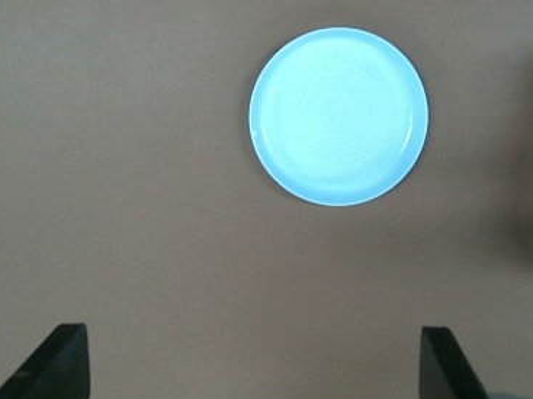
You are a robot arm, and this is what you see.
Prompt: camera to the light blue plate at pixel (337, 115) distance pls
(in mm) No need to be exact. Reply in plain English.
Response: Seen from the camera, the light blue plate at pixel (337, 115) lies at a depth of 601 mm.

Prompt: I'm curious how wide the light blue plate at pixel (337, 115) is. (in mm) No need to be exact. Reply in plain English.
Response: The light blue plate at pixel (337, 115) is roughly 187 mm across.

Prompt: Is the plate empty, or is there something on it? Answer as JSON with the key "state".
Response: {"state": "empty"}

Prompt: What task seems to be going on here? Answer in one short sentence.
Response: The gripper seems to be positioned to pick up or having just put down a plate.

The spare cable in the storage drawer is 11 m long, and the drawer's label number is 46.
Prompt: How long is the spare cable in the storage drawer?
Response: 11 m

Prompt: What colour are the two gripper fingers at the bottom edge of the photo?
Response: Black

